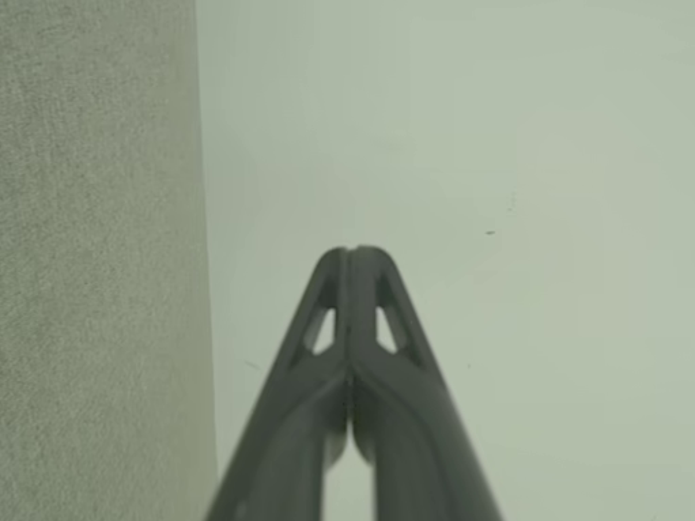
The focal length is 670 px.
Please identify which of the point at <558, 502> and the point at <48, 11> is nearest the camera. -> point at <48, 11>
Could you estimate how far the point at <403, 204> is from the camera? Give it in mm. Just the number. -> 634
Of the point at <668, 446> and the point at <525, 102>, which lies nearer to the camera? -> point at <525, 102>
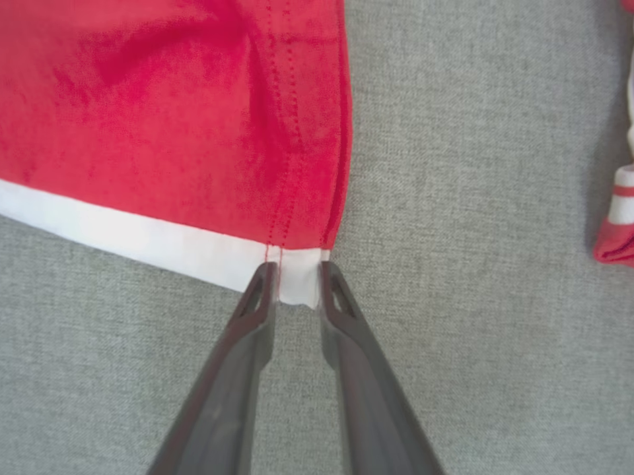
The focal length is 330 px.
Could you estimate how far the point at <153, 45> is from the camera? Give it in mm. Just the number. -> 97
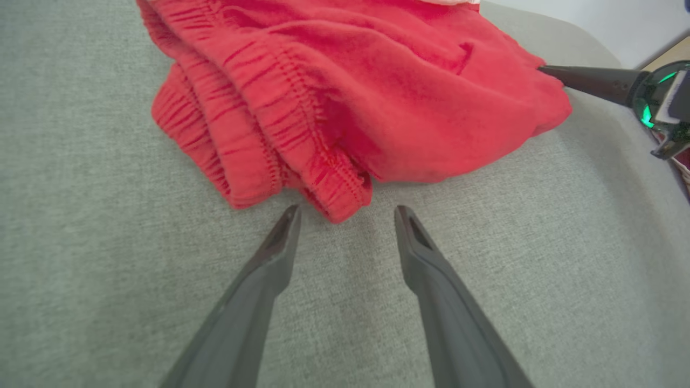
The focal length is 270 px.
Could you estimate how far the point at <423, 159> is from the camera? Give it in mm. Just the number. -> 104
